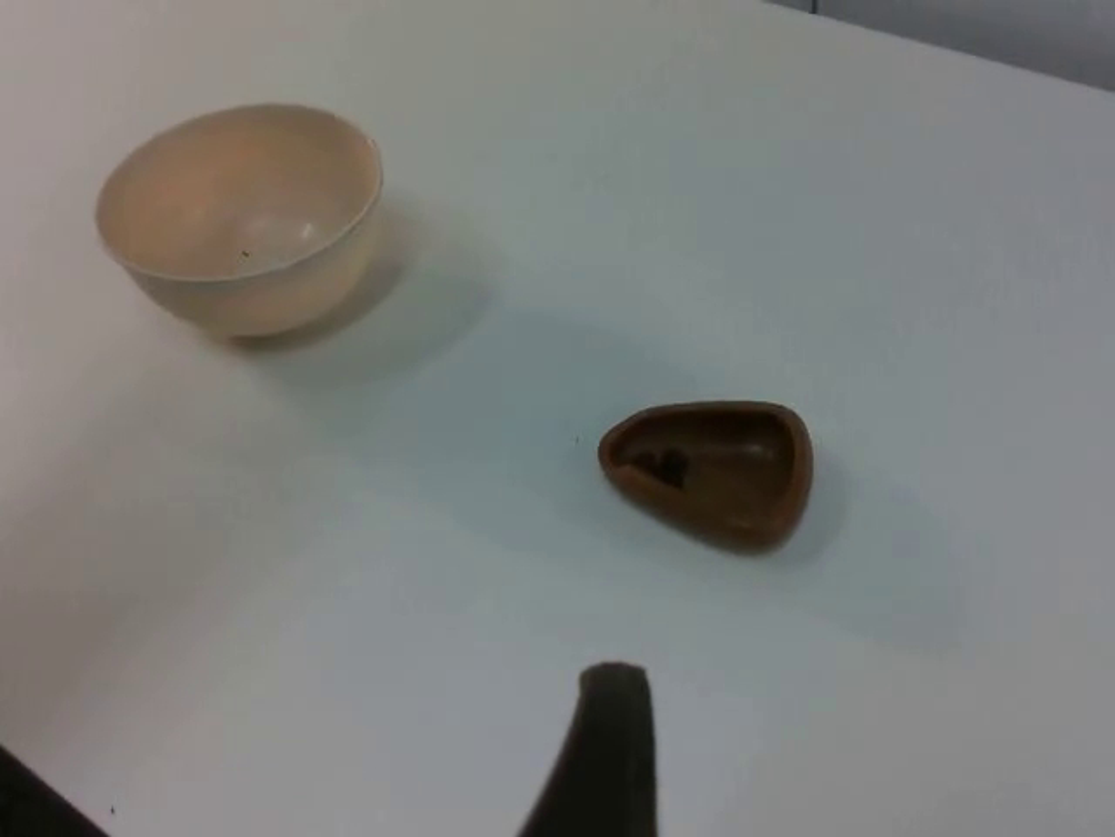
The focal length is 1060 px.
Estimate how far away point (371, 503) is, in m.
0.491
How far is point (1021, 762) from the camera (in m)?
0.392
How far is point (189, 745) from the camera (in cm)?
41.9
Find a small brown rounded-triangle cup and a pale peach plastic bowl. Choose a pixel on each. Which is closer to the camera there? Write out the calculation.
Small brown rounded-triangle cup: at (722, 469), depth ≈ 48.2 cm
Pale peach plastic bowl: at (234, 217), depth ≈ 60.9 cm
Depths: 48.2 < 60.9
Answer: small brown rounded-triangle cup
